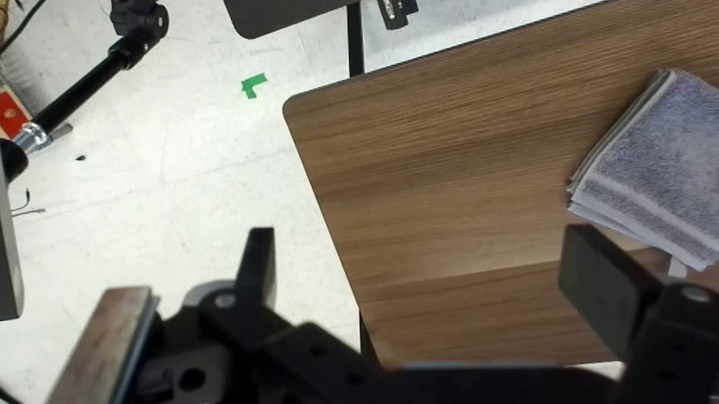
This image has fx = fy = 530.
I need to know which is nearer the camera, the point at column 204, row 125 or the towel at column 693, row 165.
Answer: The towel at column 693, row 165
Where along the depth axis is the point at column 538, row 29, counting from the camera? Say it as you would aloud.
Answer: Five hundred sixty-four millimetres
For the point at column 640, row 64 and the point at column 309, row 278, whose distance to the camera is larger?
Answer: The point at column 309, row 278
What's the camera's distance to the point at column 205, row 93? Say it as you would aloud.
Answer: One thousand five hundred twenty-three millimetres
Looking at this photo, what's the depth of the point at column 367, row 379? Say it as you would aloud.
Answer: Eighty-five millimetres
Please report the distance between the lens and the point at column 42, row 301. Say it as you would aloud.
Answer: Two thousand sixty-three millimetres
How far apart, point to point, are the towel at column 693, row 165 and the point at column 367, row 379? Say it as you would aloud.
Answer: Five hundred ninety-nine millimetres
